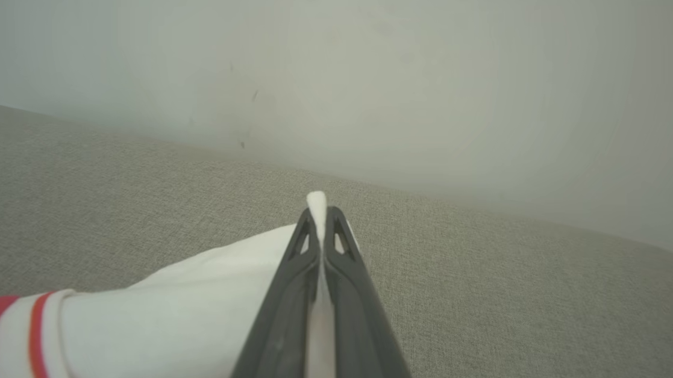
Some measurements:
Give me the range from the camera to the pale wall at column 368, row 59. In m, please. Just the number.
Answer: 0.360
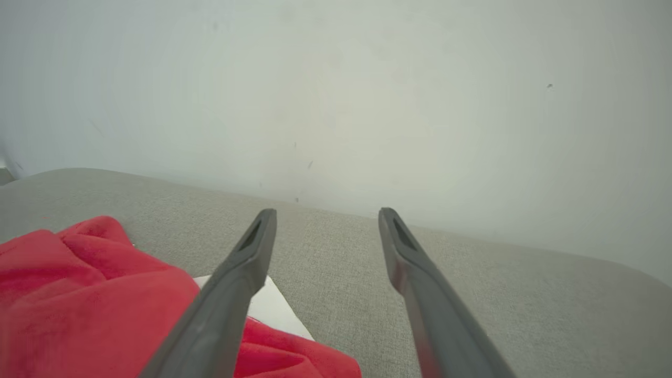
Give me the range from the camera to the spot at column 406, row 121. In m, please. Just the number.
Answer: 0.449
